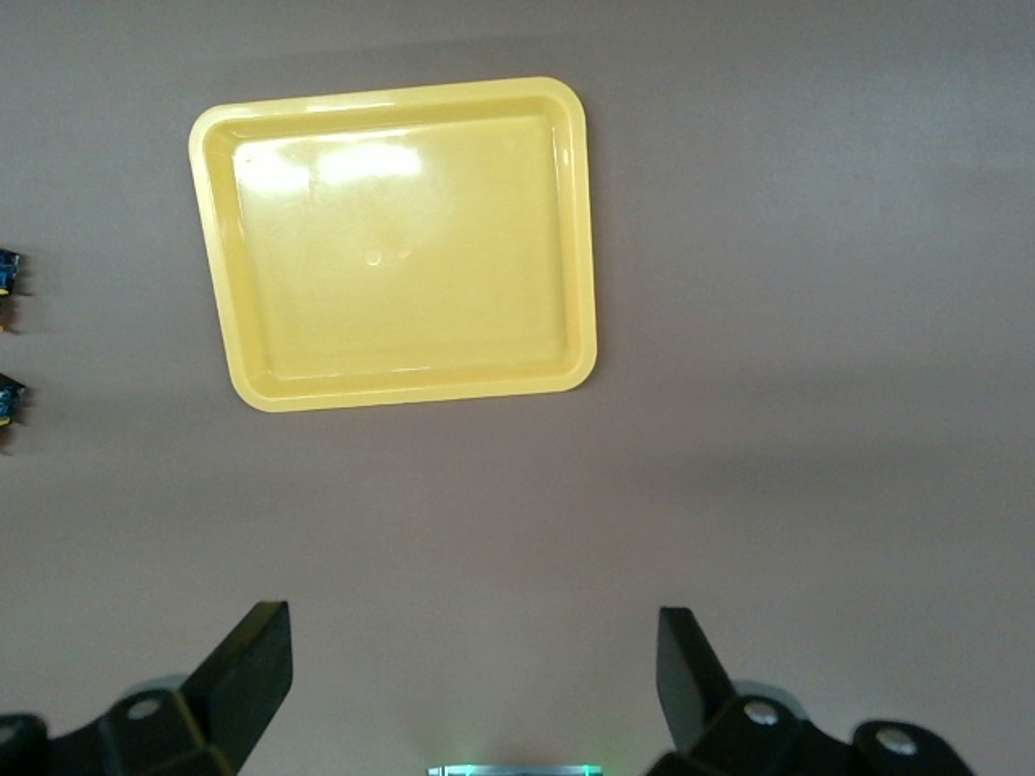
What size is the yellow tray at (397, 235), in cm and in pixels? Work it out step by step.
Real size: about 33.3 cm
Edges: (210, 262), (589, 230)
Apparent size = sqrt((589 - 210)^2 + (262 - 230)^2) = 380 px
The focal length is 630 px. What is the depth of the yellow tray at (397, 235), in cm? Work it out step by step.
Depth = focal length * real size / apparent size = 630 * 33.3 / 380 = 55.2 cm
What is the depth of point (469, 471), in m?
0.617
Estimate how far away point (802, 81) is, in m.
0.533
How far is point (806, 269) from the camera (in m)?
0.569
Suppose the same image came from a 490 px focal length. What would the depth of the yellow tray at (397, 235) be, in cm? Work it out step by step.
Depth = focal length * real size / apparent size = 490 * 33.3 / 380 = 42.9 cm
